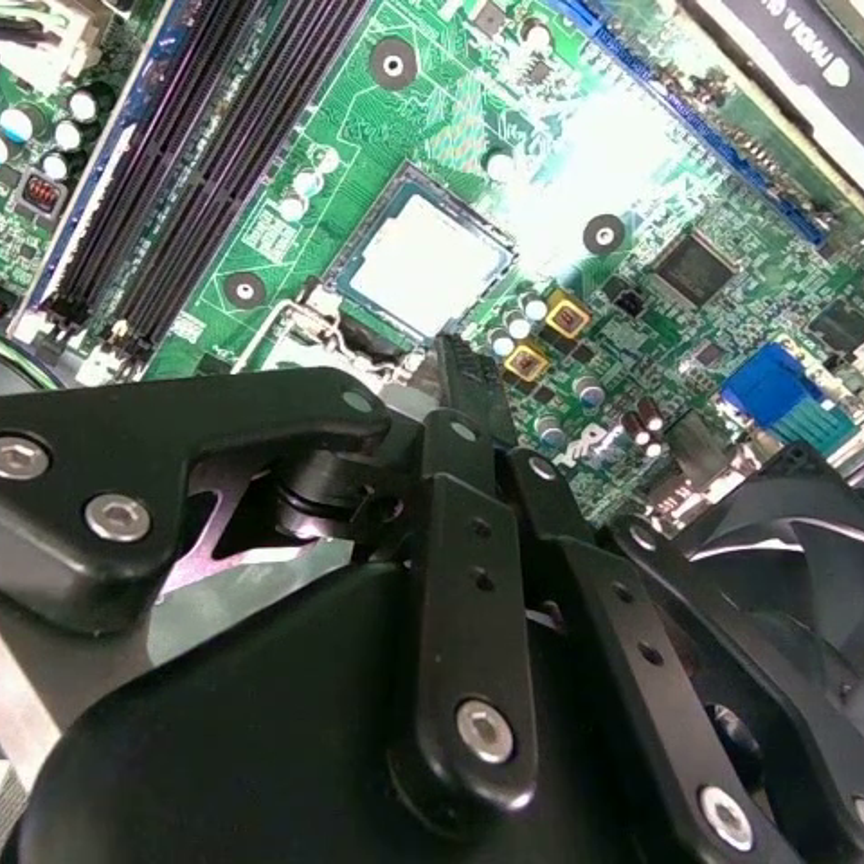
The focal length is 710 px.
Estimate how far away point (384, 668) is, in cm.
7.4
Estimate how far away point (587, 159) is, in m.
0.194
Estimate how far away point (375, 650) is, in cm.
7.5
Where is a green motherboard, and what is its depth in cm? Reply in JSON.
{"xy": [474, 117], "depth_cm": 18.7}
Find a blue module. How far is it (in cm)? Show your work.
Position in the image: (771, 387)
Edges: (745, 363), (833, 451)
Apparent size = √((833 − 745)² + (451 − 363)²) = 124 px
Actual size ≈ 3.7 cm
Depth = focal length × actual size ÷ apparent size = 710 × 3.7 ÷ 124 = 21.2 cm
